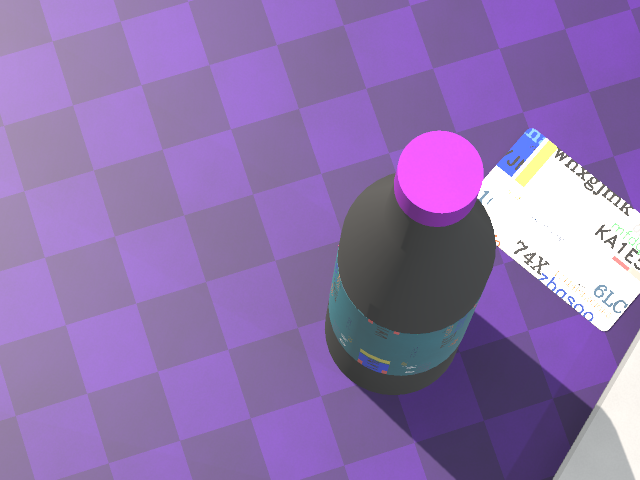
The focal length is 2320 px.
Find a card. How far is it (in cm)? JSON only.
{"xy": [565, 228], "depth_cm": 103.9}
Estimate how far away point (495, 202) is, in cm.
104.1
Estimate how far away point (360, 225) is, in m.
0.874
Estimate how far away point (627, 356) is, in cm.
101.4
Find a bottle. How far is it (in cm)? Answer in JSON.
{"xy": [411, 268], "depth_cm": 85.6}
